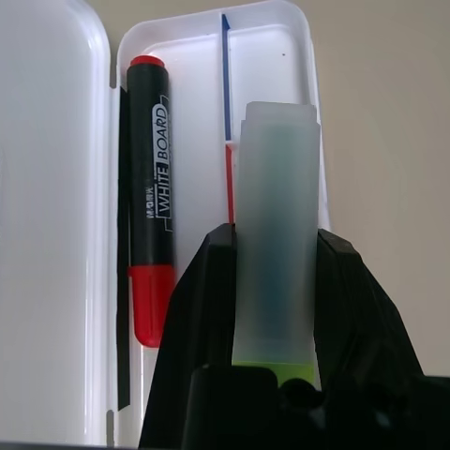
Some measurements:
Could you tell me how long the red marker is in the real world in millimeters?
124 mm
Not the length, the width: how wide is the red marker in millimeters?
16 mm
How far is the light green-and-white bar from where the picture was taken in millimeters?
109 mm
